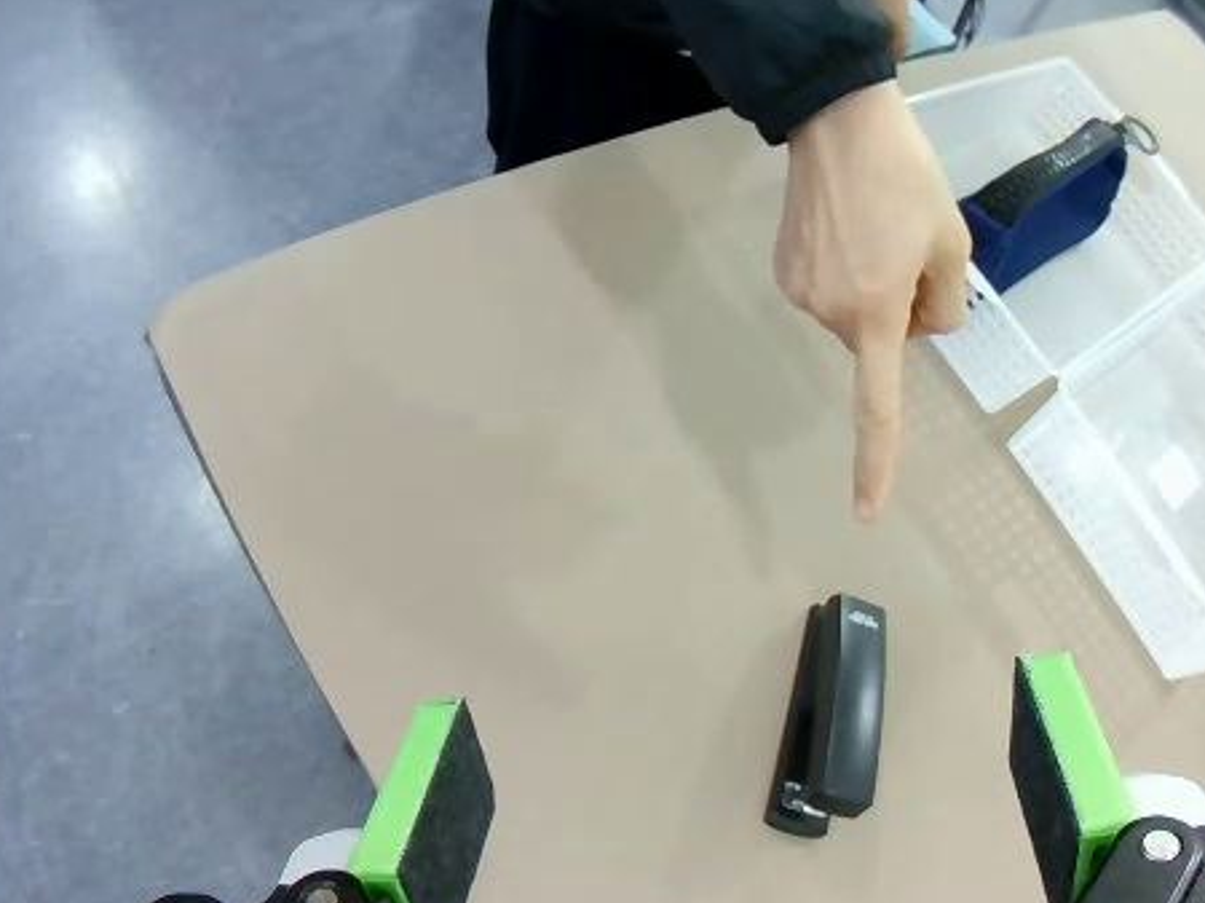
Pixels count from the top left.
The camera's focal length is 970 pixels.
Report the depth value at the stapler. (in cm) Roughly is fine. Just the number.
44
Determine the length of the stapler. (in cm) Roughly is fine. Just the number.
12
